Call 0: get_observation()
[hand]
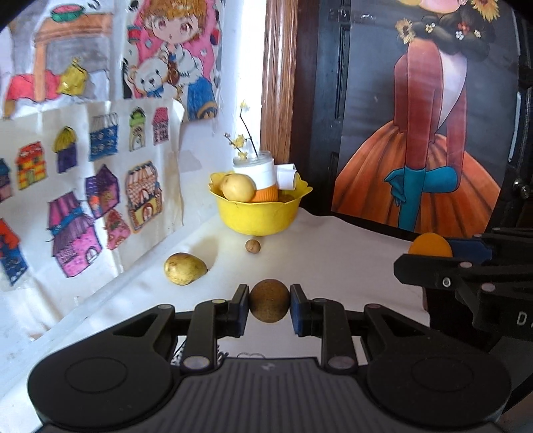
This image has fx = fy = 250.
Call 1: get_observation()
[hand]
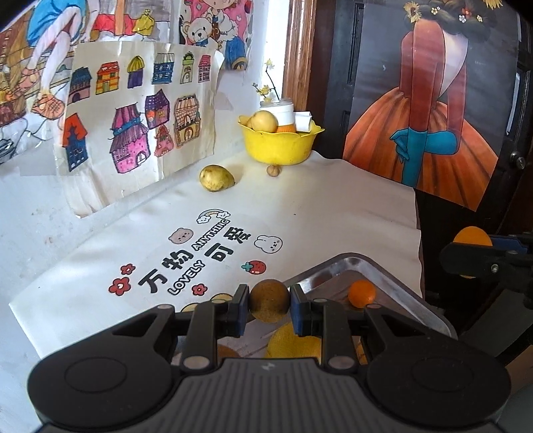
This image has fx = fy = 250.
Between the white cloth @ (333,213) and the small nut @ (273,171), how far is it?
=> 0.177 metres
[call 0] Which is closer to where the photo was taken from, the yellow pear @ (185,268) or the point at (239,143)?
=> the yellow pear @ (185,268)
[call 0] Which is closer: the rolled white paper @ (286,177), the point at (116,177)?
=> the point at (116,177)
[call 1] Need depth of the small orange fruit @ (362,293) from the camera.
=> 0.264 metres
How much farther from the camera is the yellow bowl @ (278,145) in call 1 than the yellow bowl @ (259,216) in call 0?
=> 0.071 metres
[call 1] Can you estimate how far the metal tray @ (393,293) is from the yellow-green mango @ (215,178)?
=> 0.357 metres
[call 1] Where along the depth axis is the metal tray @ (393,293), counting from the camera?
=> 0.285 metres
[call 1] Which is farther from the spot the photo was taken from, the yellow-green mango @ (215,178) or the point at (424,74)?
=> the point at (424,74)
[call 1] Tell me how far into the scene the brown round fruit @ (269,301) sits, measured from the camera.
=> 0.134 metres
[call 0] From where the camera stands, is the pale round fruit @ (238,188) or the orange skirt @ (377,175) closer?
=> the pale round fruit
